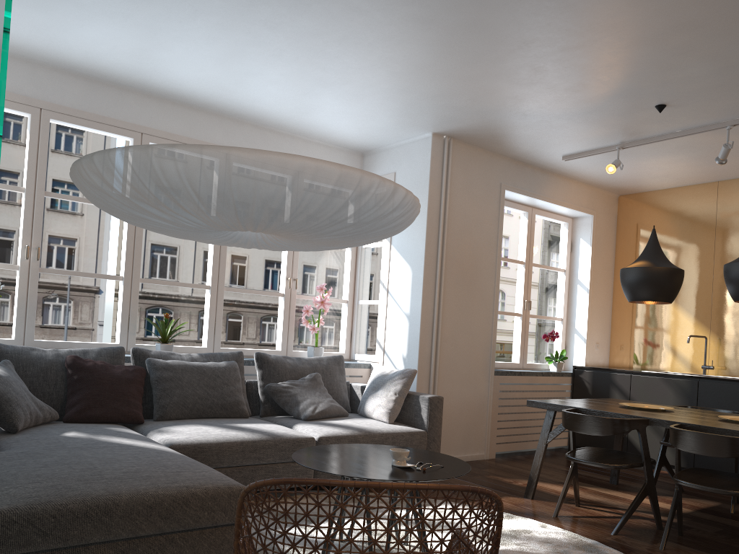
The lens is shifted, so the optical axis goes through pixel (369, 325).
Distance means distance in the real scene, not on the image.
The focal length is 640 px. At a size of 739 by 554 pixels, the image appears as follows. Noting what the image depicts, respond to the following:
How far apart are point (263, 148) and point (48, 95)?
1.67m

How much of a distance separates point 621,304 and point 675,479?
383 centimetres

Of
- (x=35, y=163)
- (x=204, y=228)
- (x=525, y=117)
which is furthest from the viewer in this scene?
(x=525, y=117)

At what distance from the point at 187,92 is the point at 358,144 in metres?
1.62

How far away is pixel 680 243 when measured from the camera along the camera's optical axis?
650cm

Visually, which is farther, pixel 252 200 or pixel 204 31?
pixel 204 31

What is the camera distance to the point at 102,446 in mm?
3067

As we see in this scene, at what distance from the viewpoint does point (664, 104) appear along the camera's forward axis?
4.42 metres

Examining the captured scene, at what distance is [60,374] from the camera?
3.85 m

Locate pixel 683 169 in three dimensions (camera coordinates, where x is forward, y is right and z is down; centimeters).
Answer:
(594, 292, -144)

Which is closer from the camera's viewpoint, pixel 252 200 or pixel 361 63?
pixel 252 200

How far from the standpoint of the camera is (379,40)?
373cm

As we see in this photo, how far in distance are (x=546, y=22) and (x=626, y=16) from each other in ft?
1.30

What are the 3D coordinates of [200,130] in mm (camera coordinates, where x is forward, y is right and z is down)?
(5091, -1344, -1549)

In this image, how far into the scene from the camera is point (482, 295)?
5.76m

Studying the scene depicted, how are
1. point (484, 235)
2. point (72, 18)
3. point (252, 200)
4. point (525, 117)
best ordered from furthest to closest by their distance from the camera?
point (484, 235) > point (525, 117) > point (72, 18) > point (252, 200)

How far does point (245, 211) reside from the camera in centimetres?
232

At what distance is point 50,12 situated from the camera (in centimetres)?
365

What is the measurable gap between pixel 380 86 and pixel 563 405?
2.51 metres

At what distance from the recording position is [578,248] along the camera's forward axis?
22.6 ft

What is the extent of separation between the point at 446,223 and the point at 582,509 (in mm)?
2520

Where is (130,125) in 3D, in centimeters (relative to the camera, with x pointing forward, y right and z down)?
(474, -177, -148)
